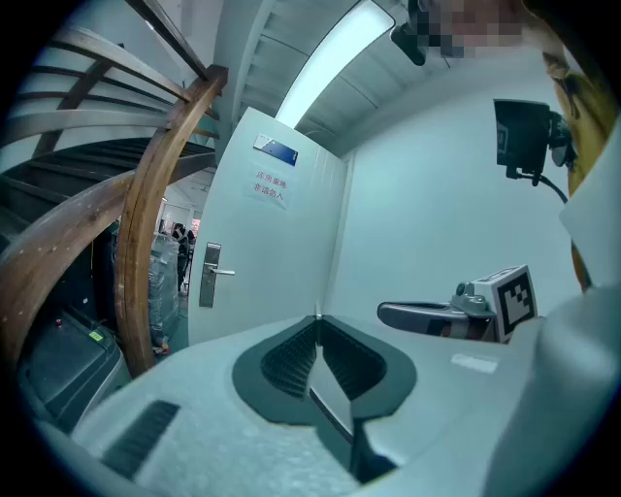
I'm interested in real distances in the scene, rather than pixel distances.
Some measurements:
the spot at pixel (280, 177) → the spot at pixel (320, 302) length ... 0.896 m
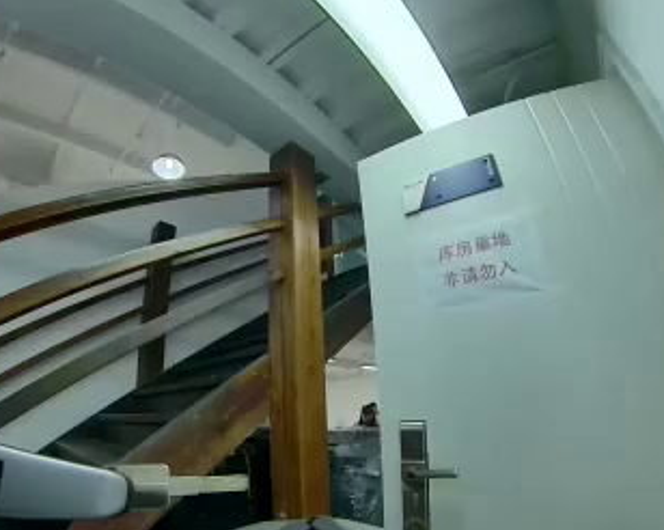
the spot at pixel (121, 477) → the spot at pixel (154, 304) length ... 2.201 m
